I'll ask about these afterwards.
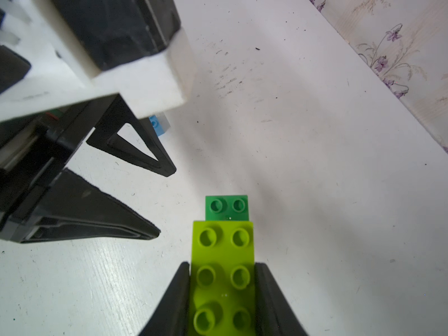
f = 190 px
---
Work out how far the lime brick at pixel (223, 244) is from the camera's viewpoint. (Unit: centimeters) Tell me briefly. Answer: Estimated at 8.8 centimeters.
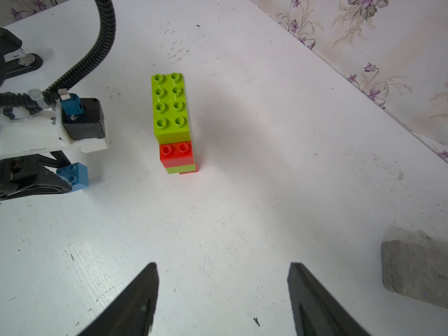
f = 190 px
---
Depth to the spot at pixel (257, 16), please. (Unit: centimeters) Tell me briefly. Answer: 46.8 centimeters or so.
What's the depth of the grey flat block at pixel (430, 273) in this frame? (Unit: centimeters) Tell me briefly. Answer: Maybe 26.6 centimeters.
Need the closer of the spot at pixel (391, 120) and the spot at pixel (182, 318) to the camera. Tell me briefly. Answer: Going with the spot at pixel (182, 318).
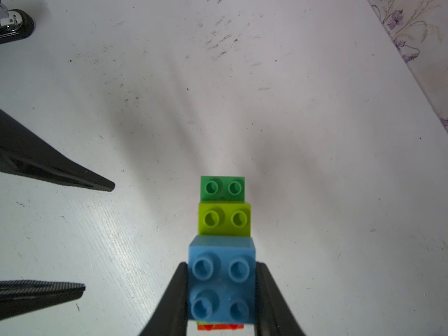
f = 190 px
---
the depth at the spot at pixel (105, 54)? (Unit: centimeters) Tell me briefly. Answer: The spot at pixel (105, 54) sits about 27.1 centimeters away.
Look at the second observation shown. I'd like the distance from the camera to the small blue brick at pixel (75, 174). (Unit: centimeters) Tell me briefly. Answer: 27.5 centimeters or so.
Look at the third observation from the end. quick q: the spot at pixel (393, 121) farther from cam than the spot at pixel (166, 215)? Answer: yes
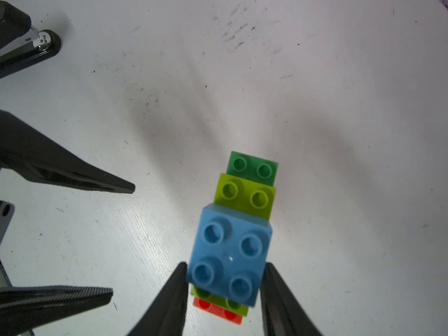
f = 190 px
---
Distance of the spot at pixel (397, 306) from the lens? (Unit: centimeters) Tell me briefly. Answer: Somewhere near 23.8 centimeters.
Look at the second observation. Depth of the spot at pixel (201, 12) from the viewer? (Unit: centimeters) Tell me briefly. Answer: Around 45.8 centimeters.
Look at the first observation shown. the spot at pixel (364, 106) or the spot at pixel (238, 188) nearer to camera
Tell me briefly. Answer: The spot at pixel (238, 188), I think.
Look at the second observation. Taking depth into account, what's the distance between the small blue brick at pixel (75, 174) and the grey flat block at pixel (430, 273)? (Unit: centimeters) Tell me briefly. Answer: About 52.3 centimeters.
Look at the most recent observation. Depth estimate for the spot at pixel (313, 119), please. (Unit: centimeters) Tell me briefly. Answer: I'd say 25.8 centimeters.
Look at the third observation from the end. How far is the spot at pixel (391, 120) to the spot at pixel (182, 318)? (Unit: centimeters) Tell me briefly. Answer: My estimate is 50.9 centimeters.
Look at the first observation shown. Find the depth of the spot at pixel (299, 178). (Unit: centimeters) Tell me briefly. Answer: Roughly 28.6 centimeters from the viewpoint.
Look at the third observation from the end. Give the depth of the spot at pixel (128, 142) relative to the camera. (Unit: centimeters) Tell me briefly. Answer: About 33.1 centimeters from the camera.
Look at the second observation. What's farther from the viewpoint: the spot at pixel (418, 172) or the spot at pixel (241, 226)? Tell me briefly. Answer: That would be the spot at pixel (418, 172).
